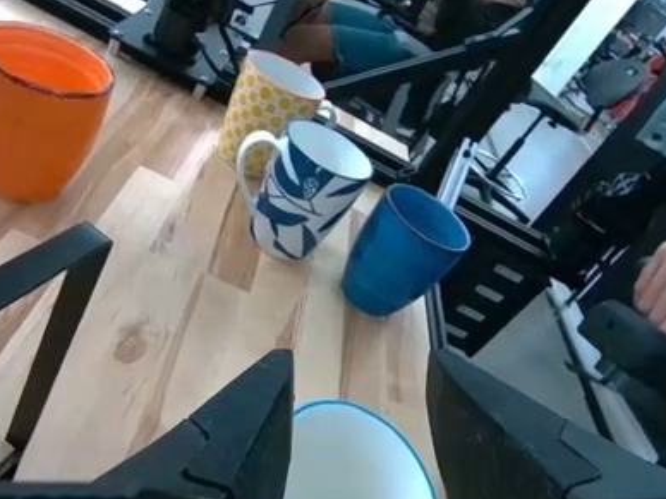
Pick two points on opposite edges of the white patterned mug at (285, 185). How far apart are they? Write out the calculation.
Actual size ≈ 11.0 cm
Edges: (251, 225), (333, 133)
Size in pixels = √((333 - 251)² + (225 - 133)²) = 123 px
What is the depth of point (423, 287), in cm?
49.7
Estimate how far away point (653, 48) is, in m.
3.299
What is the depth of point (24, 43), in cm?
38.6
